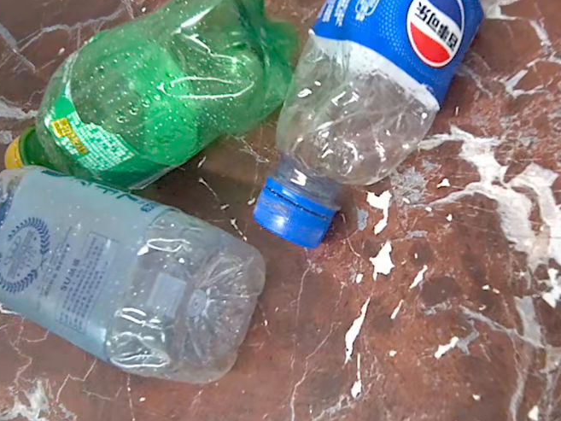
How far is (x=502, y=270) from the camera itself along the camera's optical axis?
201 millimetres

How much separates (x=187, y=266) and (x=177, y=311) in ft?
0.048

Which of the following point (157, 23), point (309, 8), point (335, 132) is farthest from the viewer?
point (309, 8)

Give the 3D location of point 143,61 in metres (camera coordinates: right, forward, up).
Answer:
(-0.051, 0.239, 0.054)

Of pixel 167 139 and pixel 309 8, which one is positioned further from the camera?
pixel 309 8

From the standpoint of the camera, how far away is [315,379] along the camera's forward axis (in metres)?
0.226

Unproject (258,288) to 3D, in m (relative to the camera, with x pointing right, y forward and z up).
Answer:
(-0.007, 0.243, -0.030)

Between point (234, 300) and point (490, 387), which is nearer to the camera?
point (490, 387)

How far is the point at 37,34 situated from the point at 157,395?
0.789 feet

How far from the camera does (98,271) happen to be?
22.4cm

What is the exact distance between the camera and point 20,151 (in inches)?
12.08

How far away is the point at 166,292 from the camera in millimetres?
208

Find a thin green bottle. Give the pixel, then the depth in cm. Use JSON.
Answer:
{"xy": [163, 89], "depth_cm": 23.8}

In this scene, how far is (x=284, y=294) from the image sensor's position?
245 mm

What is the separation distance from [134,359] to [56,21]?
25.0 centimetres

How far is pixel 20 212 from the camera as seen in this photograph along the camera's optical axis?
0.837 ft

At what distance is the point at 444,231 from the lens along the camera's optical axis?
218 millimetres

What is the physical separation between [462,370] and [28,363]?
0.214 m
